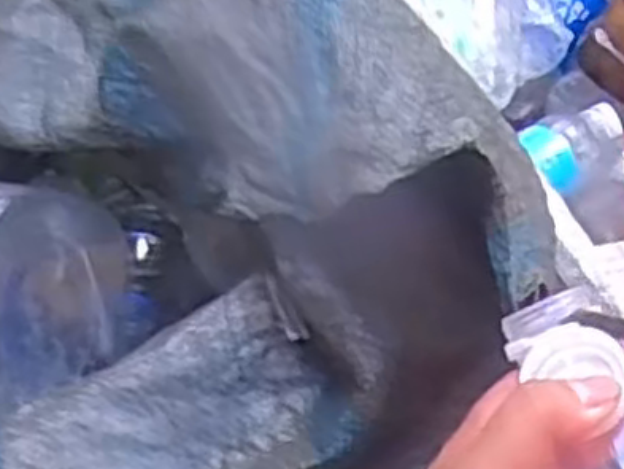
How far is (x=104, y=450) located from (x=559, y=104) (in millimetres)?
422

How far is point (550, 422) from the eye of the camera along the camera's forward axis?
28.2 cm

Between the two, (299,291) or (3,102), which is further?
(3,102)

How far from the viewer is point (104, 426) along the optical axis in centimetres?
55.0

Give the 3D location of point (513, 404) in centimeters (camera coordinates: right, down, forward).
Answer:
(5.3, 4.5, 28.7)

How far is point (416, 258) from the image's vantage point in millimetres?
534

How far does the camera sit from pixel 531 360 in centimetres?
31.1

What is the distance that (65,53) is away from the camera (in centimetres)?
66.9

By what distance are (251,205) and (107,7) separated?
20.9 centimetres

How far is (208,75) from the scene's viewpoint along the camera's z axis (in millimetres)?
562

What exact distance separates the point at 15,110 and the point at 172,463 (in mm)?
234

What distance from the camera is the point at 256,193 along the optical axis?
0.529m

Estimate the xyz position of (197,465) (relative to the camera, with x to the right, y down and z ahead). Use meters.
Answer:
(-0.052, 0.108, 0.541)

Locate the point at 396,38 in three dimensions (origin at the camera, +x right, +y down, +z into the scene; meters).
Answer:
(0.038, -0.087, 0.490)

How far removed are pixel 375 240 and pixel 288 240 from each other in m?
0.041

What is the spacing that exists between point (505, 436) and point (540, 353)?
0.118 feet

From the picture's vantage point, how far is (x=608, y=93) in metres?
0.767

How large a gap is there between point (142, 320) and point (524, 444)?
1.613 ft

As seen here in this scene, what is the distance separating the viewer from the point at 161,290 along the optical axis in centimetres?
79.5
